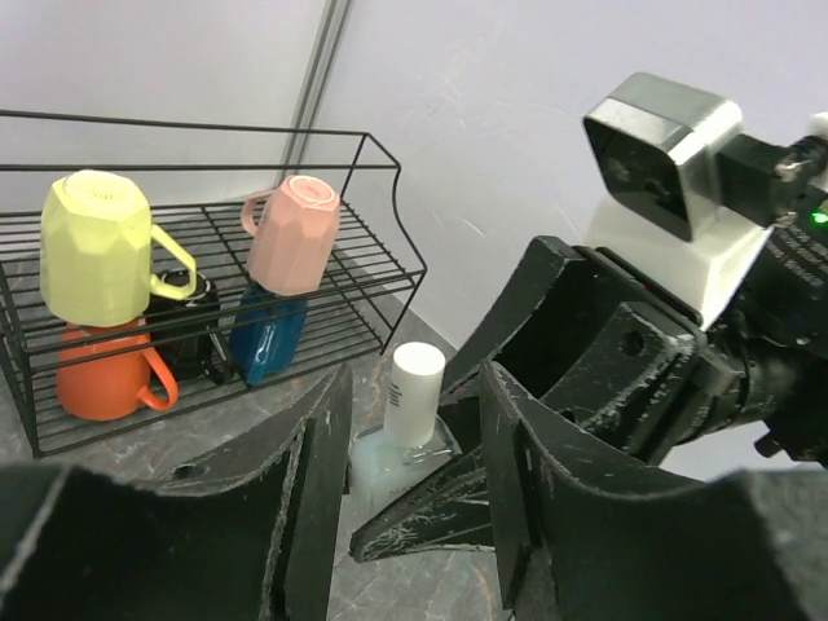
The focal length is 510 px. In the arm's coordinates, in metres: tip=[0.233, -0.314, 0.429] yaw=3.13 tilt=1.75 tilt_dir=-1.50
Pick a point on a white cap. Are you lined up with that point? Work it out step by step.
White cap: at (418, 368)
Where the gripper would land if it went straight down: (415, 376)
Error right in the image ≈ 0.000 m
Error up in the image ≈ -0.001 m
Image right, in the arm's axes = (cos(yaw), sin(yaw)) = (cos(3.13), sin(3.13)) = (-1.000, 0.012)
Image up, in the arm's axes = (-sin(yaw), cos(yaw)) = (-0.012, -1.000)
Move = error right × image right + error up × image up = 0.000 × (-1.000, 0.012) + (-0.001) × (-0.012, -1.000) = (0.000, 0.001) m
Target = tip + move = (0.233, -0.314) + (0.000, 0.001) = (0.233, -0.313) m
Length of the move = √(0.000² + 0.001²) = 0.001 m
Lined up (within 0.02 m)? 0.001 < 0.02, so yes
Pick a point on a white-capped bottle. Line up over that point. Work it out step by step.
White-capped bottle: at (401, 452)
Where the gripper would land if it went straight down: (415, 376)
Error right in the image ≈ 0.007 m, after correcting for the viewing angle (in raw pixels, the point is left of the landing spot)
Error up in the image ≈ -0.007 m
Image right, in the arm's axes = (cos(yaw), sin(yaw)) = (cos(3.13), sin(3.13)) = (-1.000, 0.012)
Image up, in the arm's axes = (-sin(yaw), cos(yaw)) = (-0.012, -1.000)
Move = error right × image right + error up × image up = 0.007 × (-1.000, 0.012) + (-0.007) × (-0.012, -1.000) = (-0.007, 0.007) m
Target = tip + move = (0.233, -0.314) + (-0.007, 0.007) = (0.226, -0.307) m
Length of the move = √((-0.007)² + 0.007²) = 0.010 m
Lined up to begin with (within 0.02 m)? 0.010 < 0.02, so yes
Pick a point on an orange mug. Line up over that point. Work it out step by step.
Orange mug: at (101, 388)
Where the gripper would land if it went straight down: (415, 376)
Error right in the image ≈ -0.178 m
Error up in the image ≈ 0.219 m, after correcting for the viewing angle (in raw pixels, the point is below the landing spot)
Image right, in the arm's axes = (cos(yaw), sin(yaw)) = (cos(3.13), sin(3.13)) = (-1.000, 0.012)
Image up, in the arm's axes = (-sin(yaw), cos(yaw)) = (-0.012, -1.000)
Move = error right × image right + error up × image up = -0.178 × (-1.000, 0.012) + 0.219 × (-0.012, -1.000) = (0.175, -0.221) m
Target = tip + move = (0.233, -0.314) + (0.175, -0.221) = (0.408, -0.535) m
Length of the move = √(0.175² + (-0.221)²) = 0.282 m
Lined up to begin with (within 0.02 m)? 0.282 ≥ 0.02, so no
